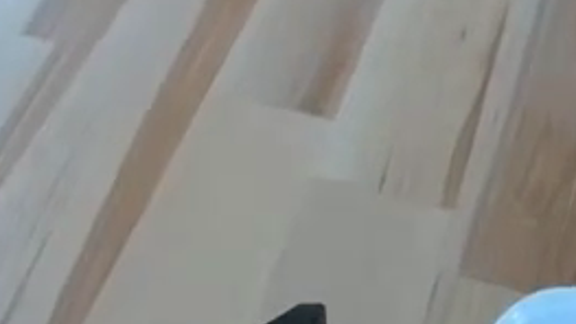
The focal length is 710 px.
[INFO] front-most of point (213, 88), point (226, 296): Point (226, 296).
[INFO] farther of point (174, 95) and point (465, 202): Point (174, 95).
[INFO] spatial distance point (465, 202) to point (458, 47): 6.6 centimetres.
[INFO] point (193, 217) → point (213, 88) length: 5.1 centimetres.
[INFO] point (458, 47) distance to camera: 25.4 centimetres.
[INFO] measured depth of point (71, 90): 25.5 centimetres.
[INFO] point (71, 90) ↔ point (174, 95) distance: 3.3 centimetres.
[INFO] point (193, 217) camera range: 22.2 centimetres.
